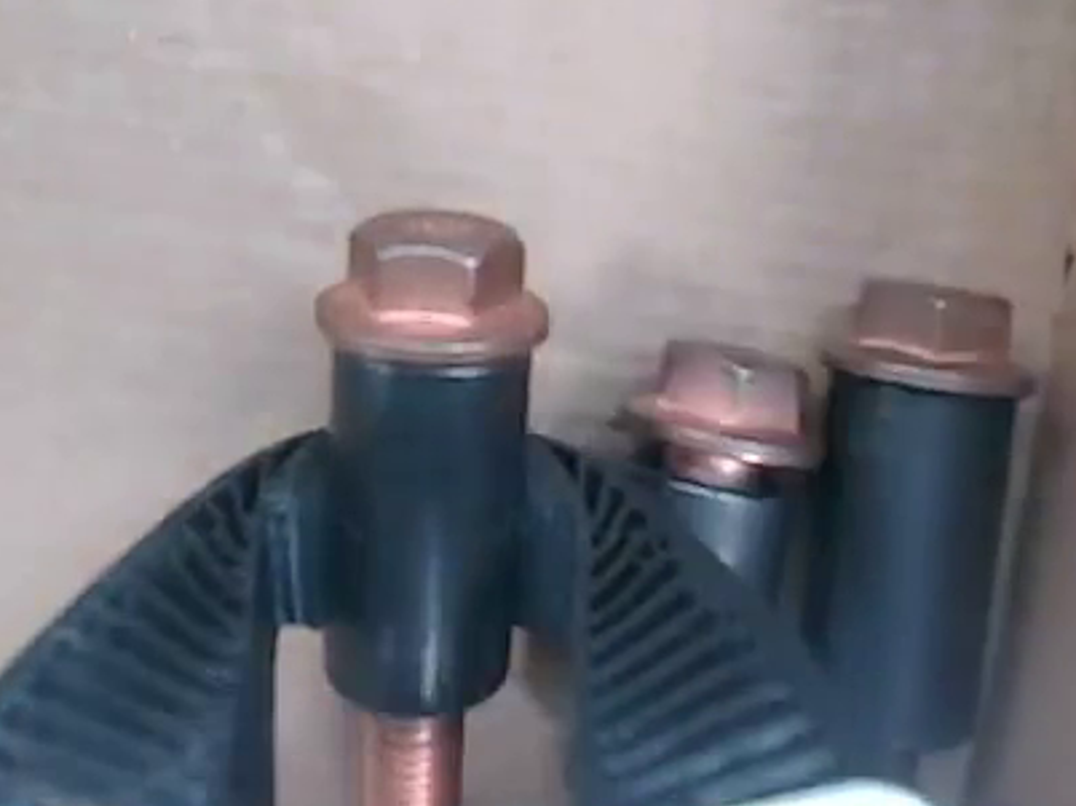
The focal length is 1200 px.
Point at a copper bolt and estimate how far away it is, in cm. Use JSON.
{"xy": [919, 336], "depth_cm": 12.8}
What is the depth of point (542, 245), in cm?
14.5
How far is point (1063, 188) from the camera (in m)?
0.14
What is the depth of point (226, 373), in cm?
14.5
